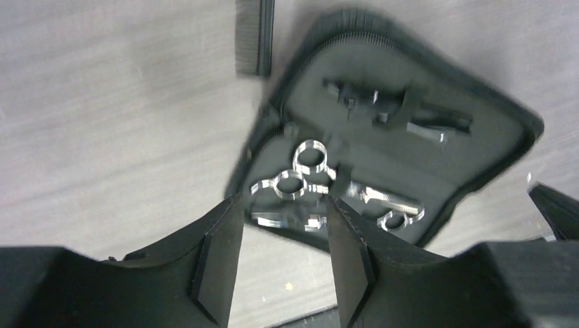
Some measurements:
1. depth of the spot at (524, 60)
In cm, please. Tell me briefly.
The camera sees the spot at (524, 60) at a depth of 24.8 centimetres.
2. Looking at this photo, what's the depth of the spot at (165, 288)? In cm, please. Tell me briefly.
Along the camera's viewing axis, the spot at (165, 288) is 5.5 centimetres out.
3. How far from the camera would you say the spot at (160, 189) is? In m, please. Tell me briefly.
Relative to the camera, the spot at (160, 189) sits at a depth of 0.236 metres.
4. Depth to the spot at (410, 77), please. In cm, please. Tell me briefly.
The camera is separated from the spot at (410, 77) by 21.7 centimetres.
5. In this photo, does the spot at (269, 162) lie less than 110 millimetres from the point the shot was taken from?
no
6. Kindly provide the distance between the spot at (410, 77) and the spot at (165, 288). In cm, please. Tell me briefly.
The spot at (410, 77) and the spot at (165, 288) sit about 21.6 centimetres from each other.
